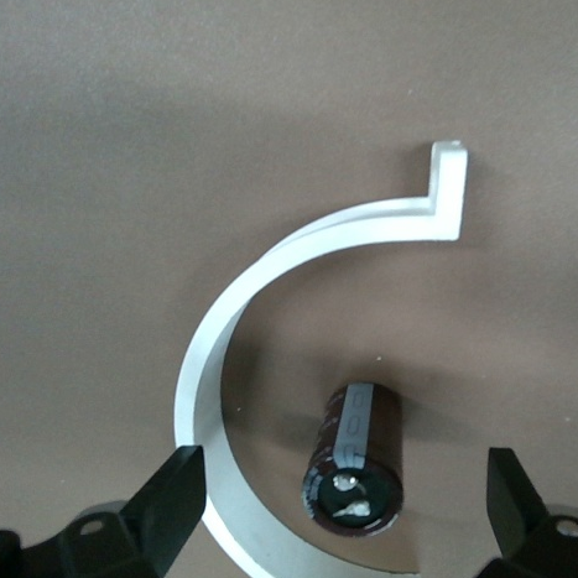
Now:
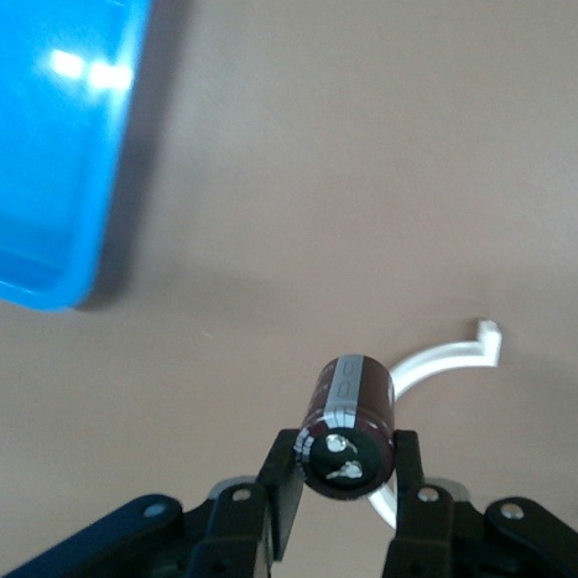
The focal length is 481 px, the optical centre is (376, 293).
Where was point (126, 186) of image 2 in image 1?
out of view
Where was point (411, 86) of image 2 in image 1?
out of view
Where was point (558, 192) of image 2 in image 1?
out of view
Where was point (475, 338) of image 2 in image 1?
[422, 187]
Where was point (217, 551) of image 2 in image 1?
on the gripper
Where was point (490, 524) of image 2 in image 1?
on the gripper
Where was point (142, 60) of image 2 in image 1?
out of view
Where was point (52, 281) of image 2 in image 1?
out of view
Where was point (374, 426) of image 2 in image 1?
moved
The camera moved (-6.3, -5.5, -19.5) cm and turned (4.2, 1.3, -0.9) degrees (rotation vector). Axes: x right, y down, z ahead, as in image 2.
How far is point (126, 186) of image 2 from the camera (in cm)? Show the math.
Same point in image 1: out of view, so can't triangulate
Depth ~ 33.4 cm
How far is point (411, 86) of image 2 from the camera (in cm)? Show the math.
Same point in image 1: out of view, so can't triangulate
Depth ~ 31.5 cm
